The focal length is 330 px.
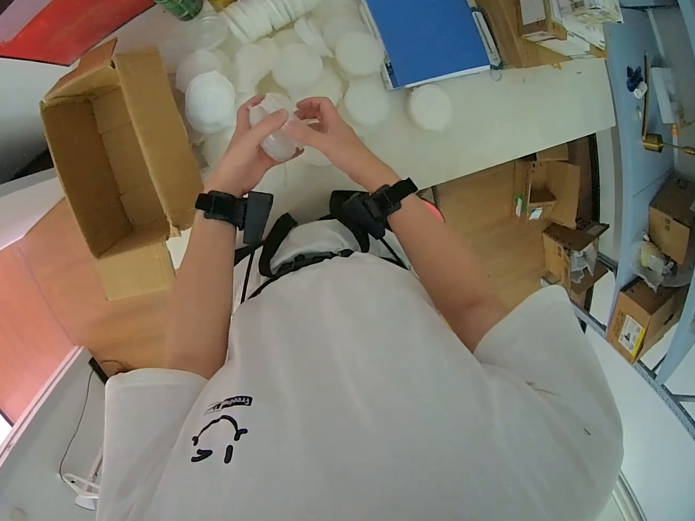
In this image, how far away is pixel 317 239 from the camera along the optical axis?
0.502m

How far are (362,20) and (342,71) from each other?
0.406 feet

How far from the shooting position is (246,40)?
46.0 cm

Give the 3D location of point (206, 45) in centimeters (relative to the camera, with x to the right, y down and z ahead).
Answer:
(-25.1, -40.4, 47.3)

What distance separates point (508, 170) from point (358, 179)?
1.372 meters

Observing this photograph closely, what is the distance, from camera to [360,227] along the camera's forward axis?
1.535ft

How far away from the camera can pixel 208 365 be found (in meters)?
0.336

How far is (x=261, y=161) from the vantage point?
0.427 meters

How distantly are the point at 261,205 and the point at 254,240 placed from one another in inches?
1.83

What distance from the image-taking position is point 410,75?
0.562 m

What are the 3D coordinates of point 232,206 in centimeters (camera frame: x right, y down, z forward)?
(-14.7, -6.8, 39.9)

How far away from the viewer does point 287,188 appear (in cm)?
65.2

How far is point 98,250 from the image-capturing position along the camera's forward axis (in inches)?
18.85

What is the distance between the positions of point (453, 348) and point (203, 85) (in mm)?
544

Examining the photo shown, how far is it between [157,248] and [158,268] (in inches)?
1.32

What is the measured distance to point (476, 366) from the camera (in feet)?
0.783

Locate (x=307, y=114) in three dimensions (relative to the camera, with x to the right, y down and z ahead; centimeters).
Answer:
(-5.4, -21.4, 44.4)
